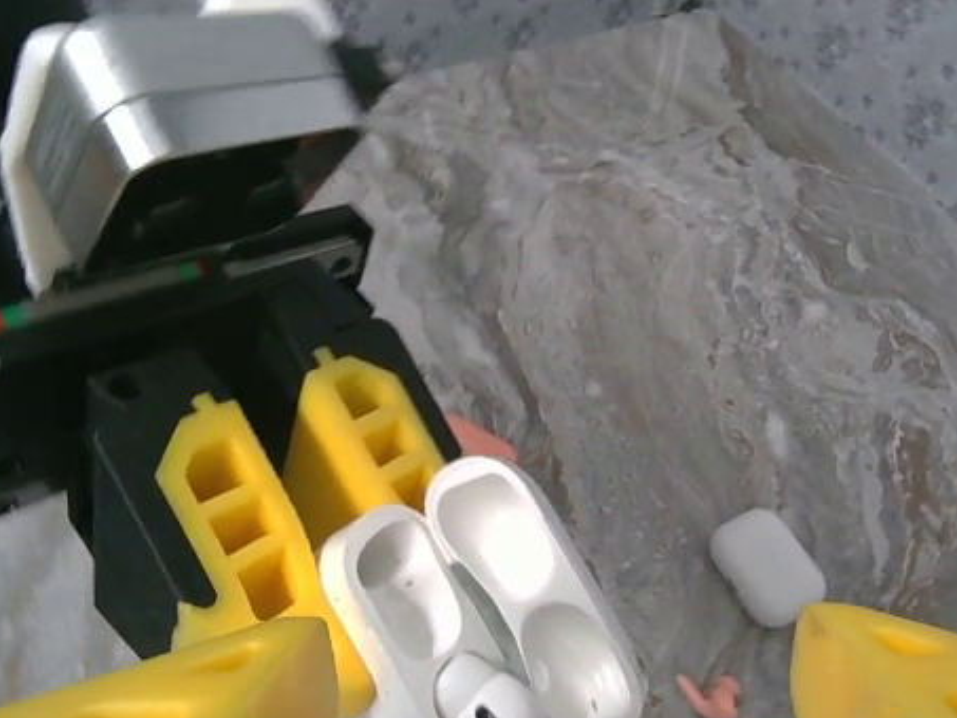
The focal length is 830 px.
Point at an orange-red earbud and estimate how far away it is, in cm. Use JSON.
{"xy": [710, 697], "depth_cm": 39.3}
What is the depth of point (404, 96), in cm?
68.9
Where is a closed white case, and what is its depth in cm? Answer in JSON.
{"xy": [767, 569], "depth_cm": 42.3}
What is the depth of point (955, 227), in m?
0.636
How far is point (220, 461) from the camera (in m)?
0.162
